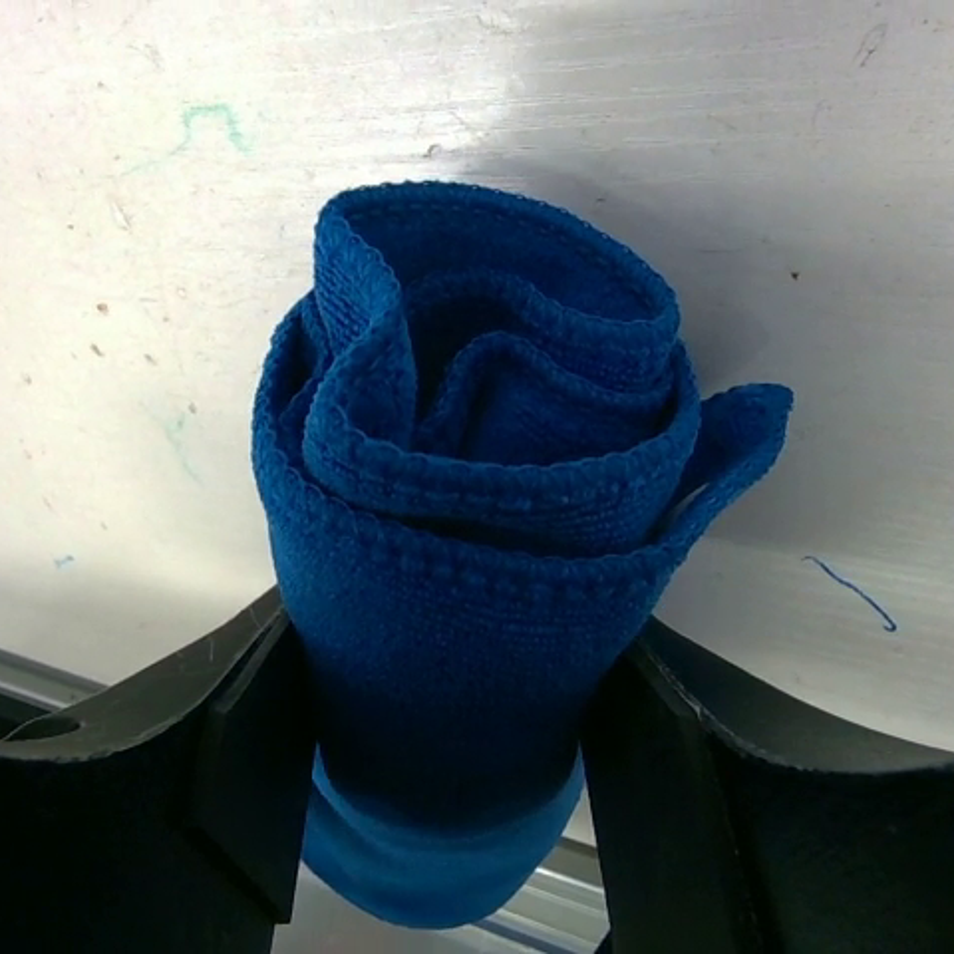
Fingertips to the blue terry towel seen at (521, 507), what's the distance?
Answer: Roughly 0.068m.
